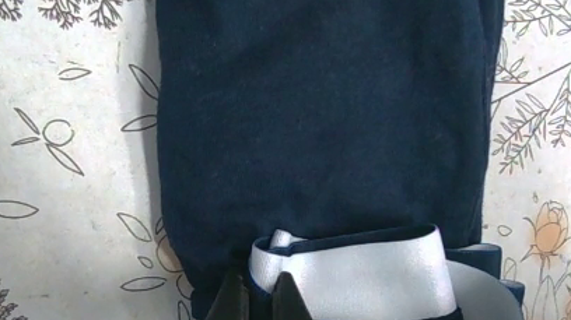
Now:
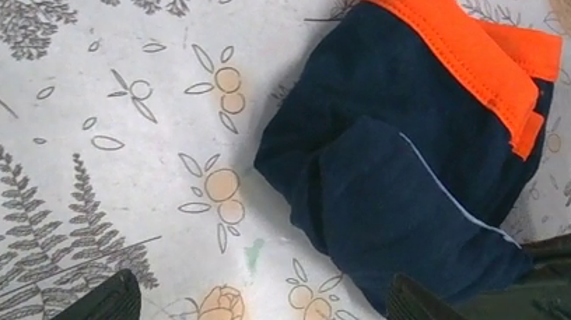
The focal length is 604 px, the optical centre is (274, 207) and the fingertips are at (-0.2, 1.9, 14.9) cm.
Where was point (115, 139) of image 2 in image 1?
[25, 202]
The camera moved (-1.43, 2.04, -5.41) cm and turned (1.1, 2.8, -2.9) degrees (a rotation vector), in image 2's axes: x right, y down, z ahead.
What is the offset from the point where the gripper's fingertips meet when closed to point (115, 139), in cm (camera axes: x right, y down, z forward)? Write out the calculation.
In image 1: (25, 202)
Lens distortion: small
Without the rotation = (25, 202) rotated by (-1.1, -2.8, 2.9) degrees = (-10, 200)
Disparity in x = -10 - 115 = -125 px
Pixels from centre = -10 - 274 = -284 px
Depth = (focal length × move right - pixels from centre × move ahead) / disparity = (604 × (-1.43) - (-284) × (-5.41)) / (-125) = (-863.72 - 1536.44) / (-125) = -2400.16 / (-125) = 19.2 cm
Right of the camera = (x - centre x) × depth / focal length = (115 - 274) × 19.2 / 604 = -5.1 cm
Down from the camera = (y - centre y) × depth / focal length = (139 - 207) × 19.2 / 604 = -2.2 cm
Offset = (right, down, depth) - fingertips = (-5.1, -2.2, 19.2) - (-0.2, 1.9, 14.9) = (-4.9, -4.1, 4.3) cm
Between the fingers? no
